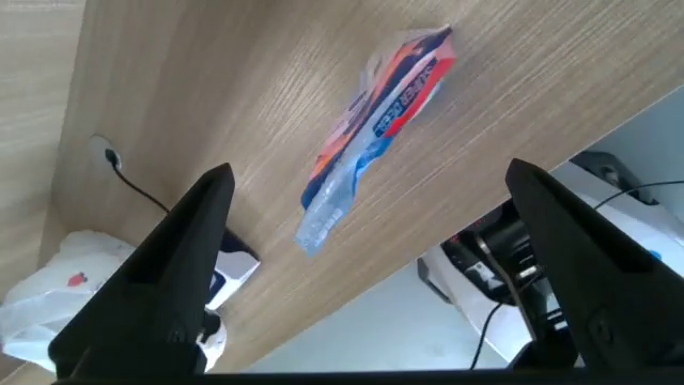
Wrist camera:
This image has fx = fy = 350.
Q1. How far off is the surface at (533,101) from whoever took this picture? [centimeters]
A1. Roughly 27.8 centimeters.

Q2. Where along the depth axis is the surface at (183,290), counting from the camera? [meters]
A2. Somewhere near 0.082 meters.

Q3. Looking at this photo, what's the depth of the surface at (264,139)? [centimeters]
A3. About 38.7 centimeters.

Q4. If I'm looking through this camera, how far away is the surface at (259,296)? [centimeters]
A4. I'd estimate 51.1 centimeters.

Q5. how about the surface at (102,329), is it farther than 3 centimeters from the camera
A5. Yes.

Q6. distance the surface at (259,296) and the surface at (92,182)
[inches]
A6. Looks like 12.8 inches.

